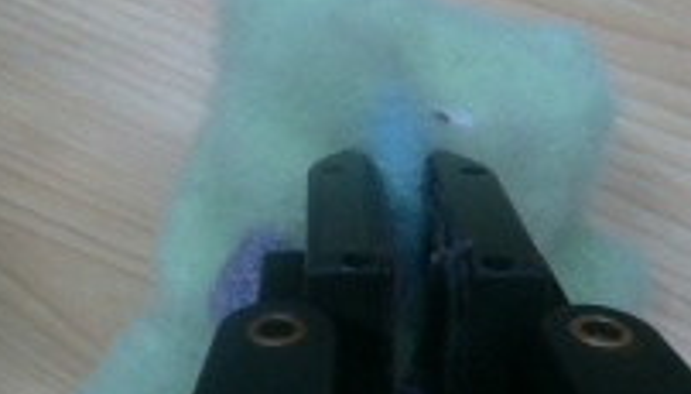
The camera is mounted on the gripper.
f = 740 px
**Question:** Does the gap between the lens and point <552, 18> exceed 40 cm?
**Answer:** Nope

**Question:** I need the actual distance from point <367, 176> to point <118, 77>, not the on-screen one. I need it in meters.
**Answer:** Approx. 0.117 m

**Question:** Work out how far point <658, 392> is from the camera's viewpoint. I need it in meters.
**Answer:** Approx. 0.064 m

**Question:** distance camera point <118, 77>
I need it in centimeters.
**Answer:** Approx. 19.0 cm

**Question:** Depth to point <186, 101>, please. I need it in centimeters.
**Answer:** Approx. 18.7 cm

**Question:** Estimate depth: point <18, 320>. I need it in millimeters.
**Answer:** Approx. 164 mm

